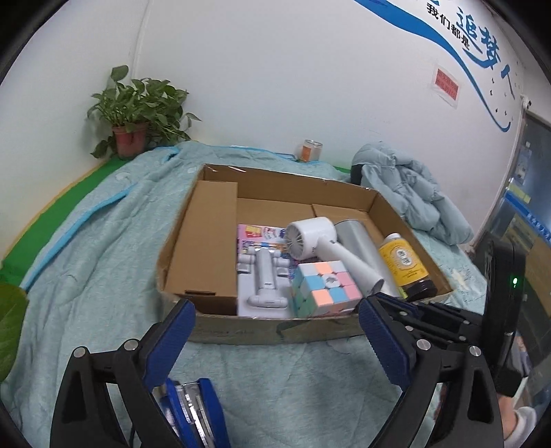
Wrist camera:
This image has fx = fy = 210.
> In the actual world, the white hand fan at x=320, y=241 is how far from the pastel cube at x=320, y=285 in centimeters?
9.6
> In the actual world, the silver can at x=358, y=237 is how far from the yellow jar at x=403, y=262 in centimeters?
9.3
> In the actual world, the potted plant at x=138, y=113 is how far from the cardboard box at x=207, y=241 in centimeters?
65.6
